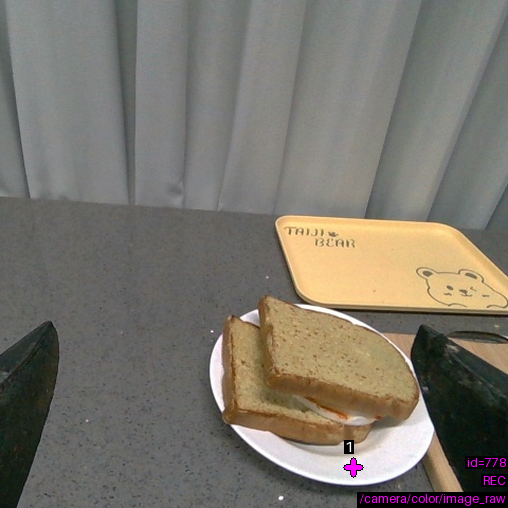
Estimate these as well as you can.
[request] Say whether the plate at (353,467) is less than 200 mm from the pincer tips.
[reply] no
